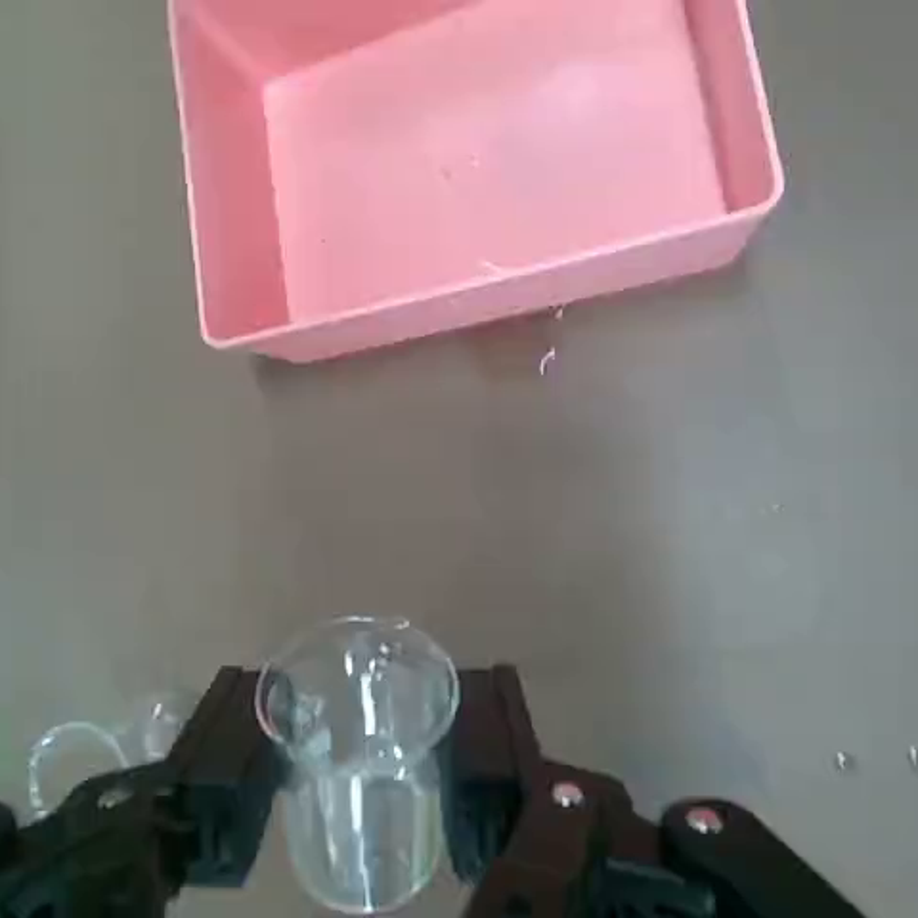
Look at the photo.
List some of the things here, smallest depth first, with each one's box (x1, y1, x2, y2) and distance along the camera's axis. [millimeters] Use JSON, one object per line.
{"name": "small metal screw", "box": [687, 807, 725, 836], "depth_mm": 95}
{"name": "small metal screw", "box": [551, 782, 585, 809], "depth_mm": 102}
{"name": "pink plastic bin", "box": [170, 0, 782, 361], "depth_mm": 524}

